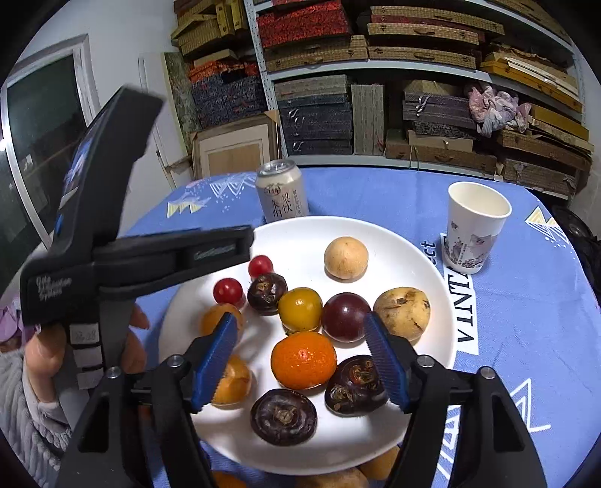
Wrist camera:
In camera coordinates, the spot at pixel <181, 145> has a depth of 127.8cm.
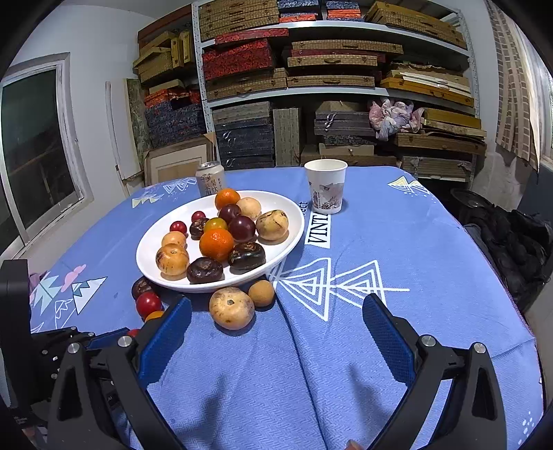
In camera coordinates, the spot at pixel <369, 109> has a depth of 107.6cm.
